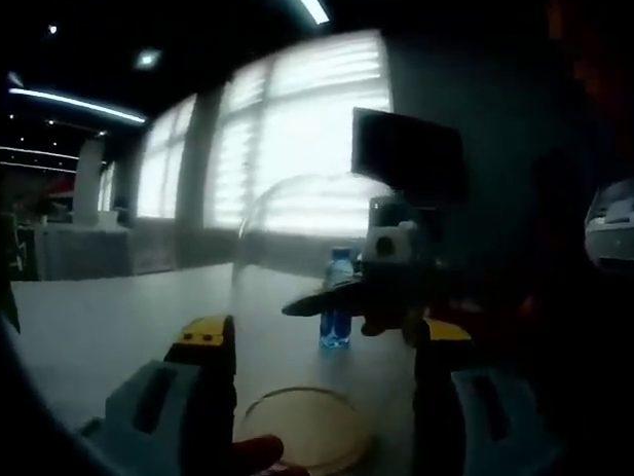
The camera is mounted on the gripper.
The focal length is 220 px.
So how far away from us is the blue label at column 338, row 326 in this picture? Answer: 43 cm
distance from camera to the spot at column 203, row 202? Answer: 212 cm
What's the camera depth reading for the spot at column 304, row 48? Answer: 159 cm
